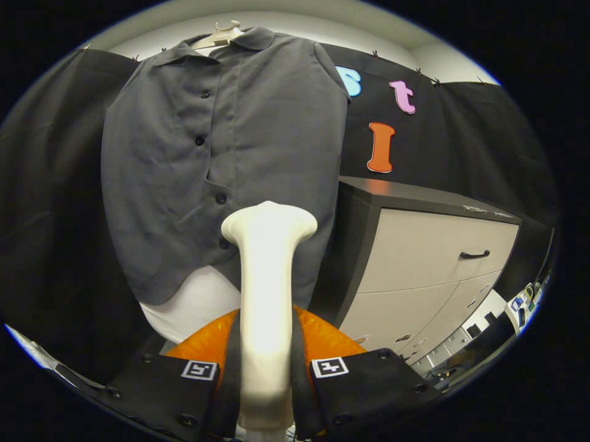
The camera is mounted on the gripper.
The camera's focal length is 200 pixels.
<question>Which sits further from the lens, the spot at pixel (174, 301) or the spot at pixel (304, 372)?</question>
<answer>The spot at pixel (174, 301).</answer>
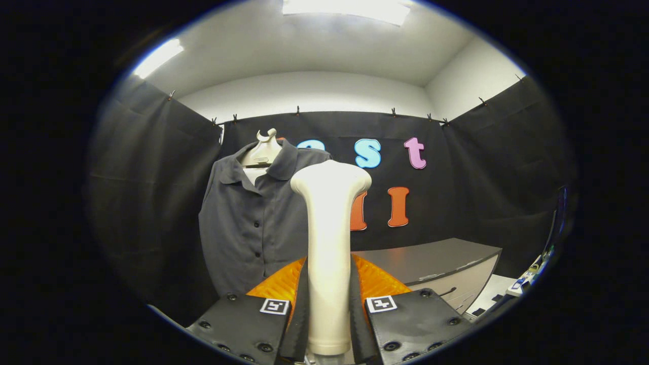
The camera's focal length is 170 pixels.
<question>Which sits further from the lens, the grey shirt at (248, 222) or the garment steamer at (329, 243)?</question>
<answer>The grey shirt.</answer>
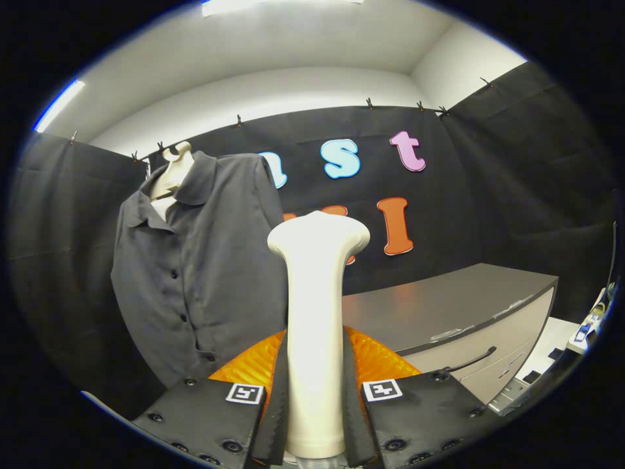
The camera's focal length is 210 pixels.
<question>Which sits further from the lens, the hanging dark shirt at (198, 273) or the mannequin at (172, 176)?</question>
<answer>The mannequin.</answer>
